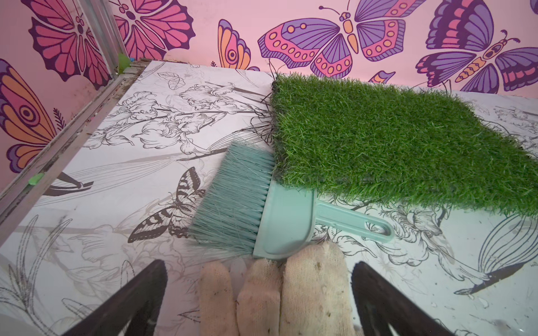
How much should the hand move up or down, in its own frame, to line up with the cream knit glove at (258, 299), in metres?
Down 0.05 metres
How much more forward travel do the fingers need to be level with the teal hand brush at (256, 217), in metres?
Roughly 0.08 metres
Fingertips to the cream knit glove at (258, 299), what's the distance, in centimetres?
Roughly 5 centimetres
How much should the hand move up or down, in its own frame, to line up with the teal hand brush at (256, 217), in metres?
Down 0.04 metres
